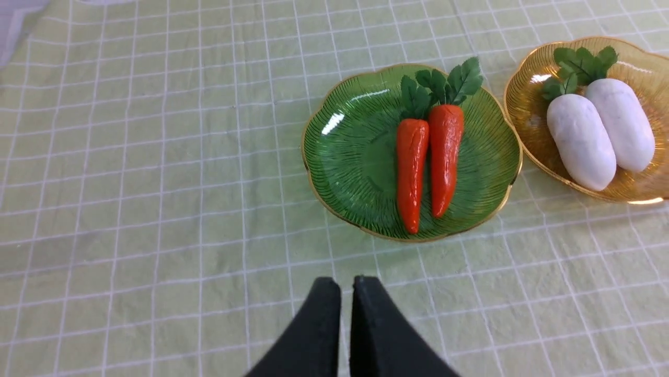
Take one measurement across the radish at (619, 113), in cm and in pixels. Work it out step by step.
True span ≈ 16.7 cm
Opposite edges: (580, 47), (650, 163)
Apparent span = √((650 - 580)² + (163 - 47)²) = 135 px
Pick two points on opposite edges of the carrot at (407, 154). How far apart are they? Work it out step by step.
True span ≈ 3.3 cm
Opposite edges: (396, 154), (426, 155)
Apparent span = √((426 - 396)² + (155 - 154)²) = 30 px
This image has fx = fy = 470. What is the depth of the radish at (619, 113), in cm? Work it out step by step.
Distance = focal length · true span / apparent span = 470 · 16.7 / 135 = 58.1 cm
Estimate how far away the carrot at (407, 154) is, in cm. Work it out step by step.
Distance = focal length · true span / apparent span = 470 · 3.3 / 30 = 51.7 cm
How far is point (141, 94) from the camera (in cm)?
64.4
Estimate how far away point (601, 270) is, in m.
0.496
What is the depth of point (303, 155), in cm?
53.3
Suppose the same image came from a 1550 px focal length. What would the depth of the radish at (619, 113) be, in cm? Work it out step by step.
Distance = focal length · true span / apparent span = 1550 · 16.7 / 135 = 191.7 cm
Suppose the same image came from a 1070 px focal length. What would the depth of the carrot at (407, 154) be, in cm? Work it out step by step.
Distance = focal length · true span / apparent span = 1070 · 3.3 / 30 = 117.7 cm
